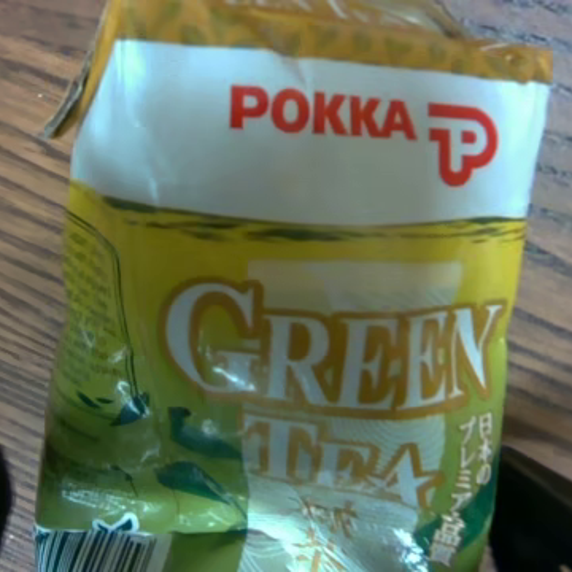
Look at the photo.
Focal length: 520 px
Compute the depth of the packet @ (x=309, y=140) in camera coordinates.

Roughly 6.0 cm.

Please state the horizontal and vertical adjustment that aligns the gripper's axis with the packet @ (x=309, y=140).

Needs 0.8 cm to the right and 6.1 cm up to point at the packet @ (x=309, y=140).

